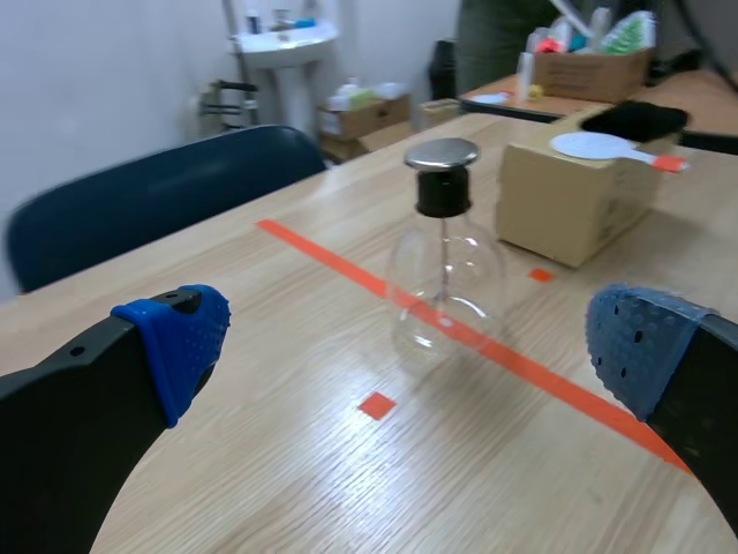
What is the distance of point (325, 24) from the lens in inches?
91.56

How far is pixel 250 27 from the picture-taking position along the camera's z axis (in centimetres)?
229.6

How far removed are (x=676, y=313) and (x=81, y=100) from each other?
63.20 inches

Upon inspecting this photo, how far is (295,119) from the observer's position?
242.5 cm

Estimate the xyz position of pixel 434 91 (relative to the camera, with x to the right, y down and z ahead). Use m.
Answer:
(0.356, -1.126, 2.616)

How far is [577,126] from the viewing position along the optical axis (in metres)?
0.461

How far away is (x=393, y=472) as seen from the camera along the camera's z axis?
28.3 centimetres

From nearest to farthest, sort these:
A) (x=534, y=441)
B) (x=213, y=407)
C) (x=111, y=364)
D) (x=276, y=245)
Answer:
(x=111, y=364)
(x=534, y=441)
(x=213, y=407)
(x=276, y=245)

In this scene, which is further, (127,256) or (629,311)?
(127,256)

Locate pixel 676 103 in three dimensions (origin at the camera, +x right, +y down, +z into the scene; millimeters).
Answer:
(552, -333, 815)

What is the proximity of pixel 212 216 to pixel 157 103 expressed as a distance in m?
1.467

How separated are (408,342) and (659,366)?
278 millimetres

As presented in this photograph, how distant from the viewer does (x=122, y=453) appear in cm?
8.1

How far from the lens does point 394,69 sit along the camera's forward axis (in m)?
2.481

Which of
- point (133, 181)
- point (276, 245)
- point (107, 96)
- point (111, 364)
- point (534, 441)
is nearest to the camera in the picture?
point (111, 364)

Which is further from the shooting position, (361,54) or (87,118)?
(361,54)

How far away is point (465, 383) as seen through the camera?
337mm

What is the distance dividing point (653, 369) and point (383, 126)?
8.076 feet

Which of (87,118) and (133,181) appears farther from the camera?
(87,118)

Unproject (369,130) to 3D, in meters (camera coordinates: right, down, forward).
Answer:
(-0.016, -0.806, 2.354)

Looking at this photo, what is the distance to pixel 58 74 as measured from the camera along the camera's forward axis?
1209mm

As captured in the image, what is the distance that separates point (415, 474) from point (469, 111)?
0.848 metres

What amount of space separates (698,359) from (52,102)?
4.921 feet
